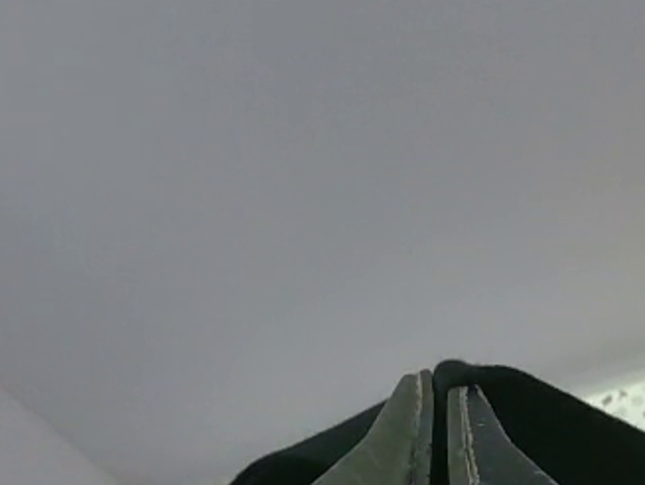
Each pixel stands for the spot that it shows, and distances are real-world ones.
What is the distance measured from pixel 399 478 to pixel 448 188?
67.1 centimetres

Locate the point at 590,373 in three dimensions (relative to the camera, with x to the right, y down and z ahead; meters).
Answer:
(0.311, 0.152, 0.862)

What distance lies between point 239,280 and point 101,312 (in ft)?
0.605

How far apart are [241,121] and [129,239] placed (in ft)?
0.673

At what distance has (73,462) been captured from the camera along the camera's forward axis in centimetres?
113.3

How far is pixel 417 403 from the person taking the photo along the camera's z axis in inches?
4.85

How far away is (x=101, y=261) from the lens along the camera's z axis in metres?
0.891

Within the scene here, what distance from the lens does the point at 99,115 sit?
770 millimetres

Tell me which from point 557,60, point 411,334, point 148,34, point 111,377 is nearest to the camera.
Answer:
point 557,60

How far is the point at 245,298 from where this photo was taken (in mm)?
888

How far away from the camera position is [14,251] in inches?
35.58

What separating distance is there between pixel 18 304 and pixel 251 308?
0.278 metres

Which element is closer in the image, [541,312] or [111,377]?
[541,312]

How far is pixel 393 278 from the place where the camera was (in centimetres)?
83.0

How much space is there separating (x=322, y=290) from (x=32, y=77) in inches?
13.47

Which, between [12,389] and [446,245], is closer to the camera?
[446,245]

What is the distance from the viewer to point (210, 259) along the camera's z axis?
2.821 feet

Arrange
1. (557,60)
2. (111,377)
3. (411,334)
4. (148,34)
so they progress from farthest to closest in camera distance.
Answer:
(111,377)
(411,334)
(148,34)
(557,60)

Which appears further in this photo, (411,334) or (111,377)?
(111,377)

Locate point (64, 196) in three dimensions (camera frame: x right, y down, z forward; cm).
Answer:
(-25.8, -4.5, 84.1)

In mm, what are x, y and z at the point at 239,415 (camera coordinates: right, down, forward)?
(-106, 225, 1026)

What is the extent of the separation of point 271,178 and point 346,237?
0.097 meters

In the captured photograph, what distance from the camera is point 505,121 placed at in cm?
69.2
